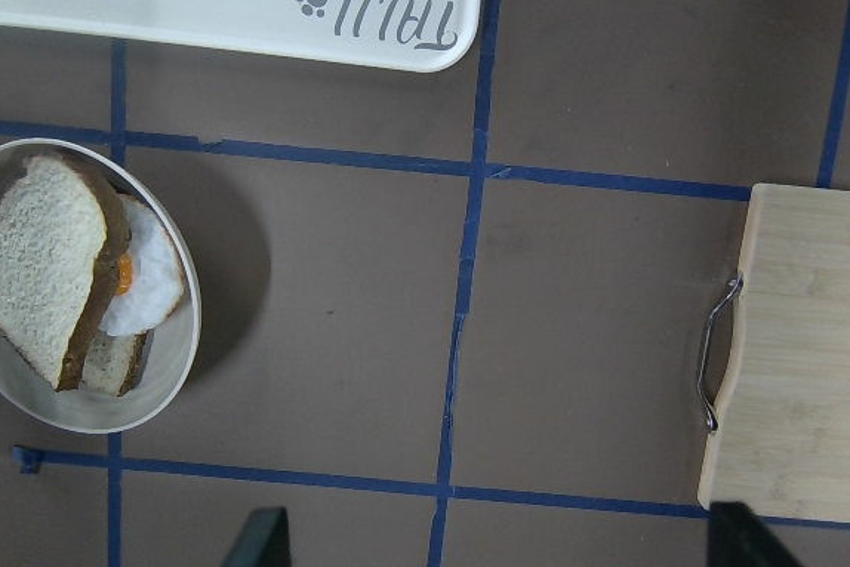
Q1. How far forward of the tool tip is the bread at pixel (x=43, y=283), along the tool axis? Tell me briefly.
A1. Approximately 0.286 meters.

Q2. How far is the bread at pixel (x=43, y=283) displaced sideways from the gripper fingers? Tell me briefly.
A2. Something like 0.270 meters left.

